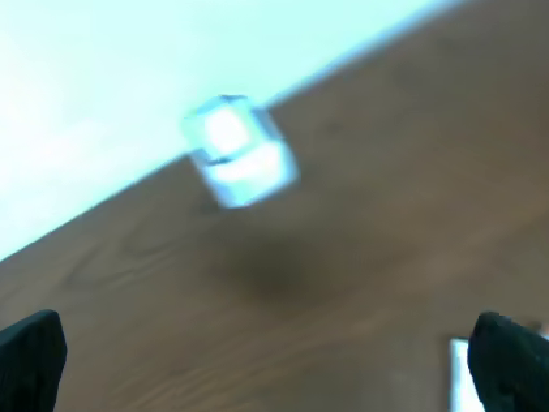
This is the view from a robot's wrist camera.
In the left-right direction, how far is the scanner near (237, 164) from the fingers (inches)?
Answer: 1.1 inches to the left to line up with the scanner near (237, 164).
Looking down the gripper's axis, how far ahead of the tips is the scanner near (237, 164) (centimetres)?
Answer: About 38.6 centimetres.
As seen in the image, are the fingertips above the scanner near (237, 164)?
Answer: No.
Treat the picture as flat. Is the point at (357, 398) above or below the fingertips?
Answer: In the picture, the point at (357, 398) is below the fingertips.
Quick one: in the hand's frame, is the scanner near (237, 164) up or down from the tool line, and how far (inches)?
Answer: The gripper's vertical error to the scanner near (237, 164), expressed in its own frame, is 4.9 inches down.
